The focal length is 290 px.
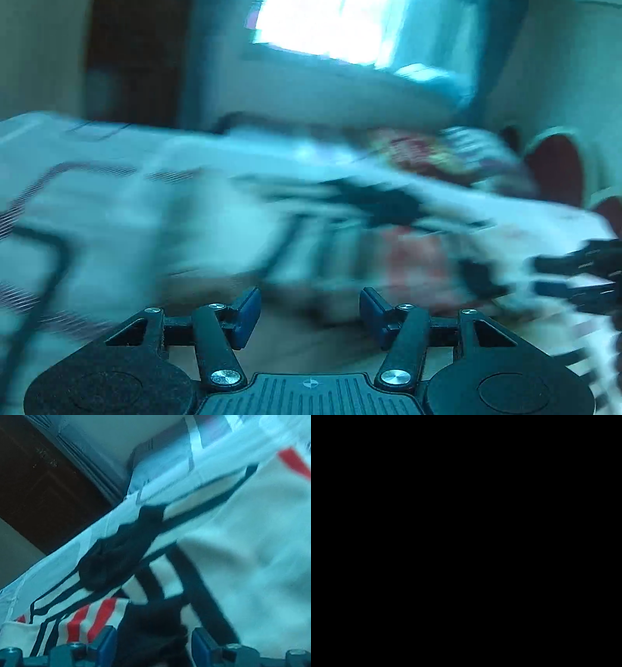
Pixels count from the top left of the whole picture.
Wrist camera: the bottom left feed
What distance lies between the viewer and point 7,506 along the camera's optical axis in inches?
82.98

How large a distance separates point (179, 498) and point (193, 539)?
0.103 meters

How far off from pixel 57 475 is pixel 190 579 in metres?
1.906

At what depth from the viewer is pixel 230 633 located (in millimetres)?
188

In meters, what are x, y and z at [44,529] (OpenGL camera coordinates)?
(-0.881, 0.104, -2.236)

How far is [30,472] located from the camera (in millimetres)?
1931

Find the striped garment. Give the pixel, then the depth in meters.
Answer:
(261,549), 0.222 meters

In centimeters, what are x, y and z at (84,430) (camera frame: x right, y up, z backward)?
(-45.6, 71.8, -175.9)

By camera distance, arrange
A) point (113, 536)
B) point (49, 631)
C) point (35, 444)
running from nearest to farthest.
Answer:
point (49, 631)
point (113, 536)
point (35, 444)

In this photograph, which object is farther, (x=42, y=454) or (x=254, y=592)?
(x=42, y=454)

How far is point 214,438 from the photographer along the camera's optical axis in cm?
118.5

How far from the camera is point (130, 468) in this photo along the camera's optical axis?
1823 mm

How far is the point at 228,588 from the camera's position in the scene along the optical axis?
220 mm

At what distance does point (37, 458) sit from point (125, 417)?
671mm

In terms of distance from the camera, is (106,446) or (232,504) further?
(106,446)

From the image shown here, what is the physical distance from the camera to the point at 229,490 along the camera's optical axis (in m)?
0.308

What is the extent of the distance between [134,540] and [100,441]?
64.02 inches

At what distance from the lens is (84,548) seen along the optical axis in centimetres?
48.0
